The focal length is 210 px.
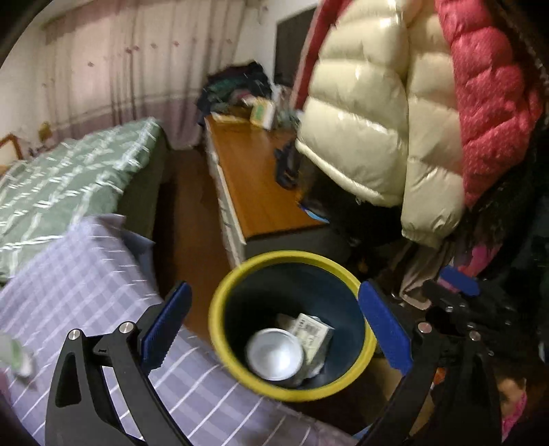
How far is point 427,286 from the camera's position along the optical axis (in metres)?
0.157

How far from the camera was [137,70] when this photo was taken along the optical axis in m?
1.609

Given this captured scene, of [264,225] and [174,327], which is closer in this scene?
[174,327]

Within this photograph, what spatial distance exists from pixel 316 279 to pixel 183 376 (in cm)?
27.4

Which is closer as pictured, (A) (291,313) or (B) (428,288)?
(B) (428,288)

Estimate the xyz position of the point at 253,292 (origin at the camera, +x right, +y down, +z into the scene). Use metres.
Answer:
(-0.032, 0.111, 0.341)

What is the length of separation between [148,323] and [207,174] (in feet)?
7.012

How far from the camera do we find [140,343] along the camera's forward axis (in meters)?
0.059

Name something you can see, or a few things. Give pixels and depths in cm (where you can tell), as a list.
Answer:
- white bowl (274, 353): 34.0 cm
- crumpled carton (314, 332): 36.5 cm
- purple checked cloth (86, 284)
- wooden desk (254, 178): 79.5 cm

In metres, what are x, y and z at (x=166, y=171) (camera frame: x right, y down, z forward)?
(-1.135, -0.589, 2.020)

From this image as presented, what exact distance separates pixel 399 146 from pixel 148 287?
38.7cm

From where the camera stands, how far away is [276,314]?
421mm

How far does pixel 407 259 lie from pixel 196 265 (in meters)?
1.100

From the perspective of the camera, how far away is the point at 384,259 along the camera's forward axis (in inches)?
21.32

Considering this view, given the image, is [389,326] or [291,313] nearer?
[389,326]

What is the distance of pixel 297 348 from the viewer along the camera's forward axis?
0.336m

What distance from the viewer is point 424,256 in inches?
13.14

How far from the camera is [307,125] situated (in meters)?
0.423
